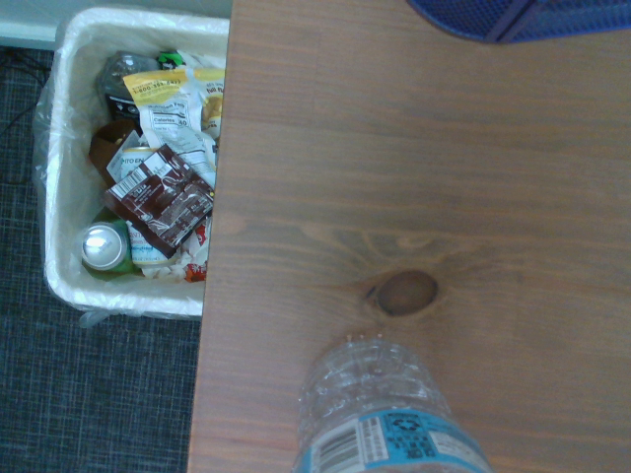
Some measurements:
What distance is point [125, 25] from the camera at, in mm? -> Roughly 631mm from the viewpoint.
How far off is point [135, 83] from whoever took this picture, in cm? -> Looks like 61.8cm.
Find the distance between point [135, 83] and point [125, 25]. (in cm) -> About 6.6cm apart.
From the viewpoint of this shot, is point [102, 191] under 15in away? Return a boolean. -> false
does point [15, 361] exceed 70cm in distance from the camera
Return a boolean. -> true
